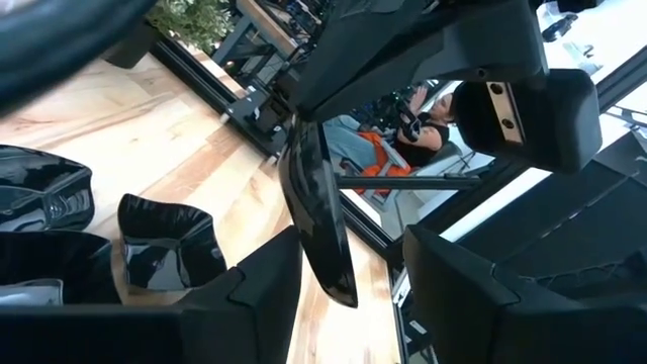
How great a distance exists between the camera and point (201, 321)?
0.041m

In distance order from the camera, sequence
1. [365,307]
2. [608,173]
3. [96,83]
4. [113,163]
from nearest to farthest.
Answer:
[113,163] < [96,83] < [365,307] < [608,173]

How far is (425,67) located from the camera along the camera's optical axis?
0.113m

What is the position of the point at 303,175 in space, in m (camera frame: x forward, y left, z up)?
(0.099, 0.007, 0.003)

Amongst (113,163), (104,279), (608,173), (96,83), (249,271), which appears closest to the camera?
(249,271)

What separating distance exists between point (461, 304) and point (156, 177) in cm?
36.0

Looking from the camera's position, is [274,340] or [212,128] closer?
[274,340]

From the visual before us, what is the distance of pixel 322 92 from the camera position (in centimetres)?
10.2

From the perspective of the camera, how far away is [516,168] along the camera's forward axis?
552mm

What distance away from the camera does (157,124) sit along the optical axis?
1.379 ft

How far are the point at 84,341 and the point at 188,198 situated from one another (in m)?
0.359

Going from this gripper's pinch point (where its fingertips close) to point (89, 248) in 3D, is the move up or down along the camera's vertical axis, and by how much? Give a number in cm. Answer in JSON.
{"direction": "down", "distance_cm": 2.4}

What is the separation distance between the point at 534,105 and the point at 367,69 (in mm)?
89

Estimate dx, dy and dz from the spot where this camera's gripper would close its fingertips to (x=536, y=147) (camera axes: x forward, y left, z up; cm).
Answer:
(4.4, -8.9, 3.7)

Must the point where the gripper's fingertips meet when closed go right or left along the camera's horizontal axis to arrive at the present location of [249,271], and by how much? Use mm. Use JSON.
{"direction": "left", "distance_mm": 27}

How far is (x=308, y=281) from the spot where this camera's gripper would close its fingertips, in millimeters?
339

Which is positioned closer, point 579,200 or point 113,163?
point 113,163

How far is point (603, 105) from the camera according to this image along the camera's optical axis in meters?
0.496

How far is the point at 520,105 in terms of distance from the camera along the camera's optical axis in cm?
15.1

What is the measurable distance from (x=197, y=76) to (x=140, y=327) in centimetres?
60.3

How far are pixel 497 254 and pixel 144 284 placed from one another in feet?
8.689

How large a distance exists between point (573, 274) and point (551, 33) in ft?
9.109

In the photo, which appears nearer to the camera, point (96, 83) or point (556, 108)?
point (556, 108)

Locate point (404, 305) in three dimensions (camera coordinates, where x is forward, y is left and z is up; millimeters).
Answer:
(691, -167, -255)

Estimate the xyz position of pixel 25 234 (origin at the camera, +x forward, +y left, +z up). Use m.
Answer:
(0.196, 0.181, -0.029)

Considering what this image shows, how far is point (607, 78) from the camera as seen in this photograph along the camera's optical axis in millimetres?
494

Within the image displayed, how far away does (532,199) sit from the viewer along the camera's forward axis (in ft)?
8.239
